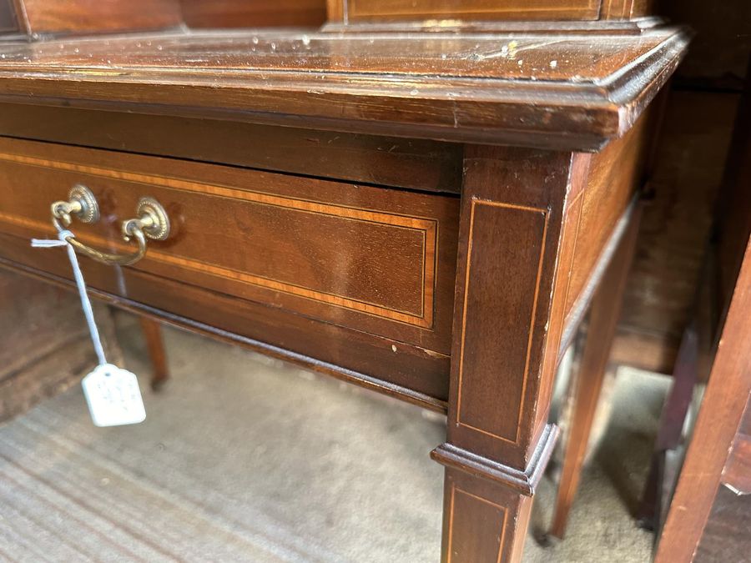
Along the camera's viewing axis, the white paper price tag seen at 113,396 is 0.608m out.
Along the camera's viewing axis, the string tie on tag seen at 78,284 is 0.599m out.
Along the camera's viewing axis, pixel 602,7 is 0.578m out.
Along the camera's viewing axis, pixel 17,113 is 0.585m out.
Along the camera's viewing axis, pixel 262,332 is 0.558m out.
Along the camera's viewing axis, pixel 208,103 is 0.452m out.
